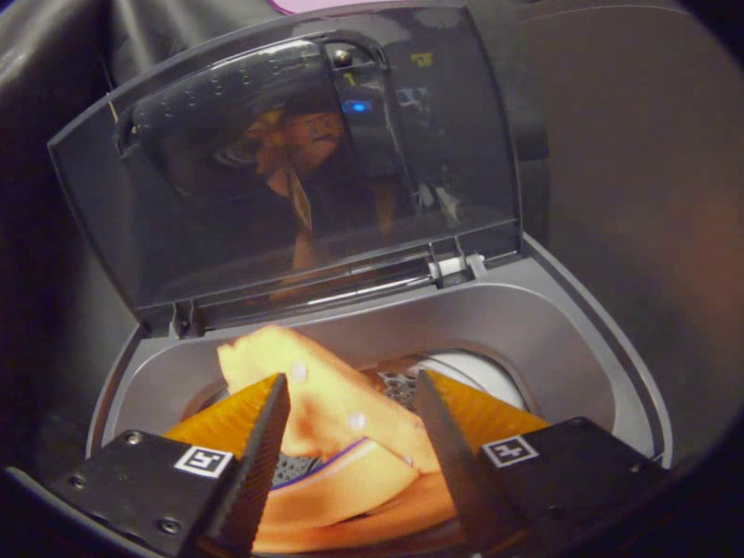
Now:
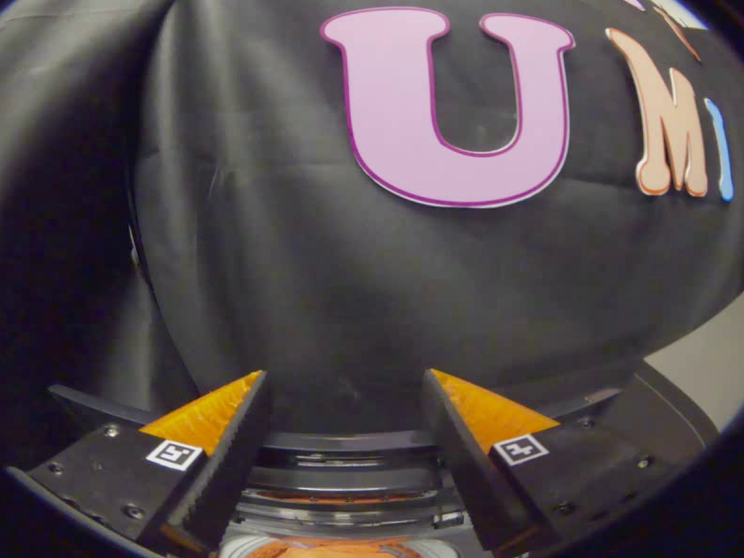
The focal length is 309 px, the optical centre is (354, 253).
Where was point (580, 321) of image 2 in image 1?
[523, 96]
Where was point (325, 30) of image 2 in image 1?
out of view
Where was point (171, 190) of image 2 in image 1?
[146, 64]
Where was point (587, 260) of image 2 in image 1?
[500, 41]
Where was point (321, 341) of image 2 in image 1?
hidden
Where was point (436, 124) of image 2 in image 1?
out of view
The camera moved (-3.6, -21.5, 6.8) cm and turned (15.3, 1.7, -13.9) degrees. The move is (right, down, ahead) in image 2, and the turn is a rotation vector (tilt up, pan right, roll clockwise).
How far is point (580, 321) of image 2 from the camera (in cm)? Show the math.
Same point in image 1: (523, 96)
Lens distortion: too large to triangulate
Estimated depth: about 35.2 cm
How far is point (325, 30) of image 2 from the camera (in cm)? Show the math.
Same point in image 1: out of view, so can't triangulate
Estimated depth: about 26.9 cm
